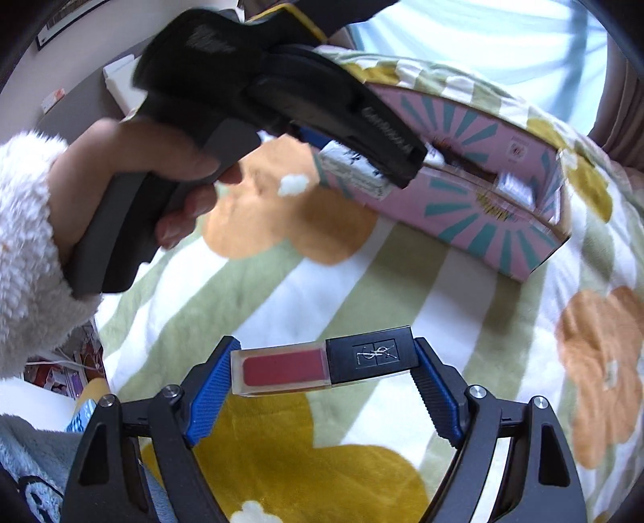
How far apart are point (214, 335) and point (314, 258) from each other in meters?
0.139

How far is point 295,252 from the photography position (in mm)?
287

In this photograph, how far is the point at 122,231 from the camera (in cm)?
8.0

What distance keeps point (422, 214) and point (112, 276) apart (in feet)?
0.919

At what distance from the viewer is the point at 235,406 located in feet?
0.607

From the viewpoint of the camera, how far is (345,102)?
67mm

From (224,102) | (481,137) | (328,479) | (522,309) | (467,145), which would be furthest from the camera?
(467,145)

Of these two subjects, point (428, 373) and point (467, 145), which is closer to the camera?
point (428, 373)

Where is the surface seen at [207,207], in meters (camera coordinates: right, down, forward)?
(-0.054, -0.032, 0.103)

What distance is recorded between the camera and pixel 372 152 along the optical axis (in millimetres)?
94

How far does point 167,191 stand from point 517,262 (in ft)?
0.995

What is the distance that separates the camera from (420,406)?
0.609ft

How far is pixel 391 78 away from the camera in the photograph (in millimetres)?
461

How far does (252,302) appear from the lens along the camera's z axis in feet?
0.829

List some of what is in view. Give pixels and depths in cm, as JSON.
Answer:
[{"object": "lip gloss tube", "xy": [322, 366], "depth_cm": 9.4}]

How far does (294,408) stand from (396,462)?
10.0 cm

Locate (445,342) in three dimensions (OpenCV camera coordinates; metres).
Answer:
(0.121, 0.066, 0.214)

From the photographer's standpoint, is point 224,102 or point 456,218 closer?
point 224,102
